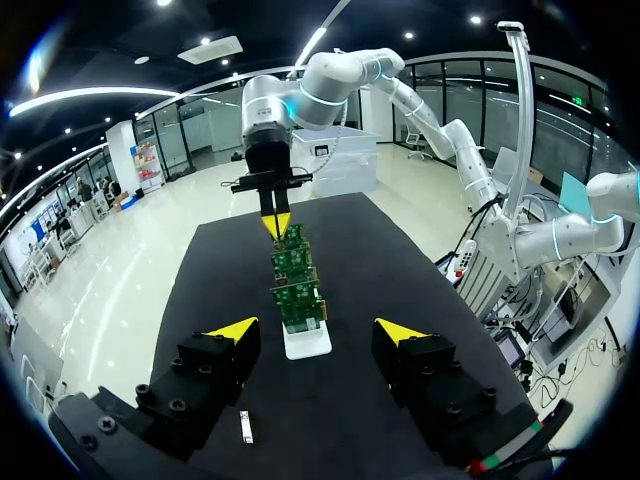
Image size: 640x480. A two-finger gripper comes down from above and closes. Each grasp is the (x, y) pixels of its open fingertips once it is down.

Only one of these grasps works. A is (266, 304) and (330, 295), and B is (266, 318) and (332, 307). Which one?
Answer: A

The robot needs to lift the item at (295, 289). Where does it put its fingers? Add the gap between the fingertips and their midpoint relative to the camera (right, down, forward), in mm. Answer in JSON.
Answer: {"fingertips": [[269, 304], [327, 294]], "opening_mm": 82, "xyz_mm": [-34, 78, 285]}

